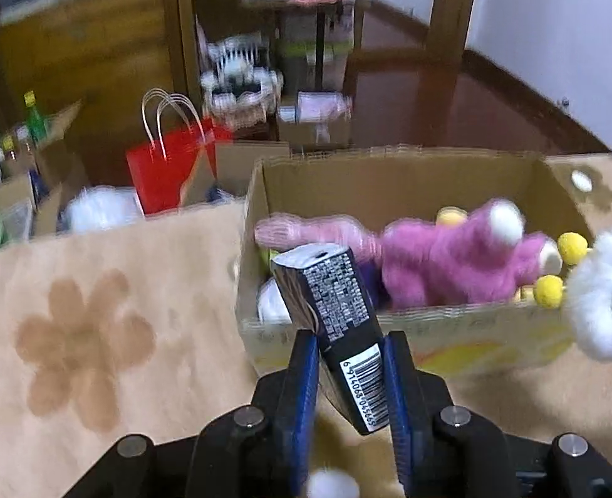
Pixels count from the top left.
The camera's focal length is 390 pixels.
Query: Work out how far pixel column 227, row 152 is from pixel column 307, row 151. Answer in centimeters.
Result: 46.4 centimeters.
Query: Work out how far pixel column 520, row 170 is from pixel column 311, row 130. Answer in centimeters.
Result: 94.7 centimeters.
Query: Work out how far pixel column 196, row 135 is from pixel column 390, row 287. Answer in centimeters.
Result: 69.3 centimeters.
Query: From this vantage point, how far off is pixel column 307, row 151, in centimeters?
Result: 122.3 centimeters.
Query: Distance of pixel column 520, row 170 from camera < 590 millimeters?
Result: Yes.
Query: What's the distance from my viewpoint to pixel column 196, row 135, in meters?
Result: 0.803 meters.
